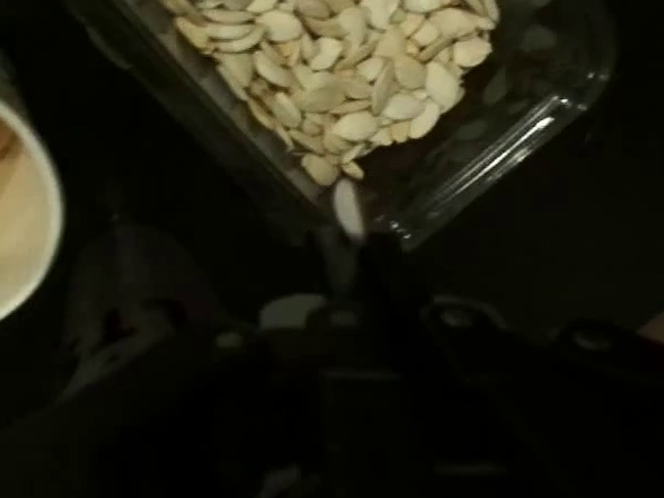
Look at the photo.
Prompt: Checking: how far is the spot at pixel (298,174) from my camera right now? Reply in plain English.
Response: Measured from the camera, the spot at pixel (298,174) is 0.323 m away.

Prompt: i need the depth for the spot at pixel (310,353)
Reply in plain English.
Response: The range from the camera to the spot at pixel (310,353) is 0.123 m.

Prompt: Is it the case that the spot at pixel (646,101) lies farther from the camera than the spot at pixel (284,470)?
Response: yes

